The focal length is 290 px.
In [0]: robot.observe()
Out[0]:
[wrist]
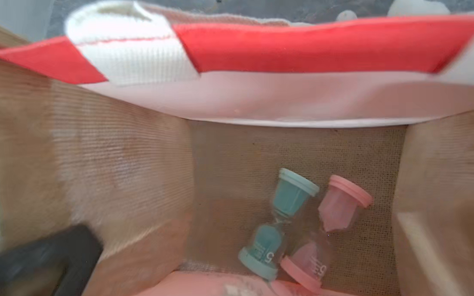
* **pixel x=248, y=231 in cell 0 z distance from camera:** 332 millimetres
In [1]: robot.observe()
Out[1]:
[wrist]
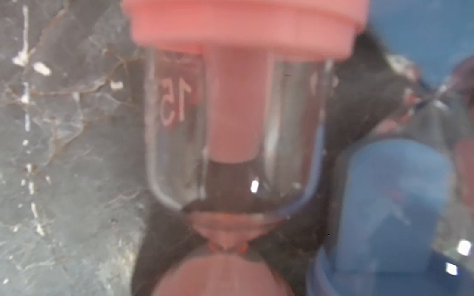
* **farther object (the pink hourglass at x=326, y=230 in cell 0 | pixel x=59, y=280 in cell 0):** The pink hourglass at x=326, y=230 in cell 0
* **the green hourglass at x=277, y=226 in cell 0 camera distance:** 320 millimetres
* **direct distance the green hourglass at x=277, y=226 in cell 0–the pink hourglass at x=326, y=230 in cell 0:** 52 millimetres
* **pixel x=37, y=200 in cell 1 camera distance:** 90 millimetres
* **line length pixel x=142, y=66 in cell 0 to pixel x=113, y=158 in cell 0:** 92 millimetres
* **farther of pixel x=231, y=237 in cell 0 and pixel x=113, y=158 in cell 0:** Pixel x=231, y=237 in cell 0
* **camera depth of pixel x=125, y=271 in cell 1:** 95 millimetres
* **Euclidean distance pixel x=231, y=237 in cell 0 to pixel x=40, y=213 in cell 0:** 230 millimetres
